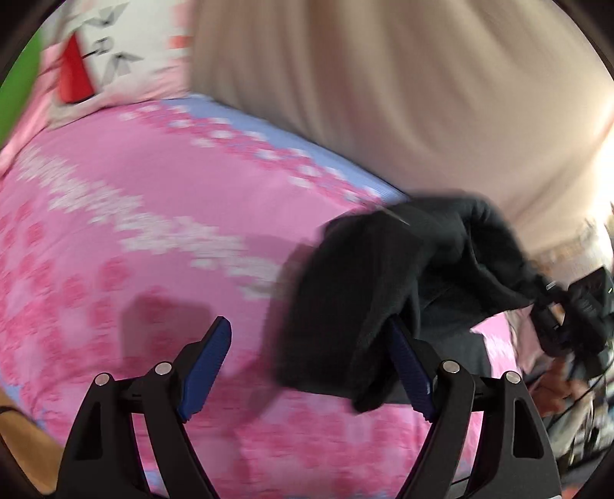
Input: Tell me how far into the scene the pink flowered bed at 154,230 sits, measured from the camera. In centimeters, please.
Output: 22.5 centimeters
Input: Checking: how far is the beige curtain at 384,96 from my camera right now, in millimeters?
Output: 373 millimeters
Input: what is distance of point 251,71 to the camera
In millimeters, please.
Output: 395 millimeters
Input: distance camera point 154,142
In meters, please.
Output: 0.299 meters
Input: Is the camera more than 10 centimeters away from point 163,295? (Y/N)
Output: Y
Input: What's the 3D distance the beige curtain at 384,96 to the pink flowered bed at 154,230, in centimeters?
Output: 45.9 centimeters
